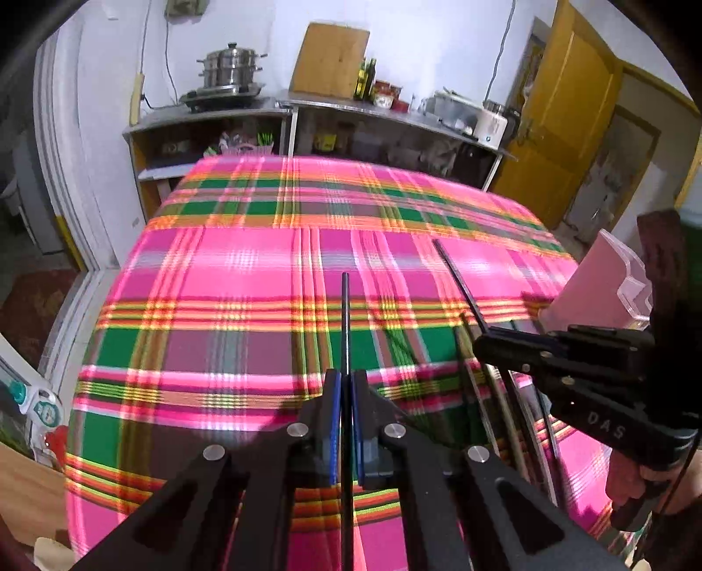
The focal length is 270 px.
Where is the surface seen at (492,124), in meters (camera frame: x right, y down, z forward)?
(0.683, -0.857, 0.918)

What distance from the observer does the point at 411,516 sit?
0.048 m

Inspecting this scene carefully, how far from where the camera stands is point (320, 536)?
116 mm

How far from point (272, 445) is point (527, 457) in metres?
0.212

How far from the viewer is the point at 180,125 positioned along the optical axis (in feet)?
2.746

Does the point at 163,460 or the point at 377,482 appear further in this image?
the point at 163,460

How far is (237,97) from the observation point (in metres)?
0.739

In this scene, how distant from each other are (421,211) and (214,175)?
0.323 meters

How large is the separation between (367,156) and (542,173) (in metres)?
1.111

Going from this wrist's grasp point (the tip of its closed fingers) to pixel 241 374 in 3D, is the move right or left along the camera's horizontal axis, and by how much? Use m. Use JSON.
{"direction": "left", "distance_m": 0.073}

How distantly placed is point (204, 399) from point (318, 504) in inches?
3.91

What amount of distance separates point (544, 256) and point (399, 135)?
3.982ft

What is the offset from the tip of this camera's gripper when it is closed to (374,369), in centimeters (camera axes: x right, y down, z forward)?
(2.0, 1.1, 6.6)

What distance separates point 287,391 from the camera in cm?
17.2

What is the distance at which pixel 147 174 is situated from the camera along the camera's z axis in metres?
0.863

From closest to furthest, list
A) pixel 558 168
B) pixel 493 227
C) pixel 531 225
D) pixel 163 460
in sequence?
pixel 163 460
pixel 493 227
pixel 531 225
pixel 558 168

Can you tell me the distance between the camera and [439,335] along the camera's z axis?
228mm

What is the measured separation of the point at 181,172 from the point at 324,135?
73.0 centimetres

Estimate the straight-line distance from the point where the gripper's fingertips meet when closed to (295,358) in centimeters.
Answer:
6.9

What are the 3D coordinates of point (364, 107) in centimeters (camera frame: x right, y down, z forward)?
(7.3, -88.1, 95.2)

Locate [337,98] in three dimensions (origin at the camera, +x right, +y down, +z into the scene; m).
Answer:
(-0.051, -1.038, 1.046)

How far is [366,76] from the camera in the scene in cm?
101.4

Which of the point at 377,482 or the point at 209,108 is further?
the point at 209,108

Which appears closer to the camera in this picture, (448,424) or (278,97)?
(448,424)

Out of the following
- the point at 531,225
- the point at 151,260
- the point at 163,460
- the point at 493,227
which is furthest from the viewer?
the point at 531,225

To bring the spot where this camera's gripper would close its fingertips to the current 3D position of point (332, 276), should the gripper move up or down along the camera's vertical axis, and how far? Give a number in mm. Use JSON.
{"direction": "up", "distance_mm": 63}

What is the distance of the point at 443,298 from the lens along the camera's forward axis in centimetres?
25.9
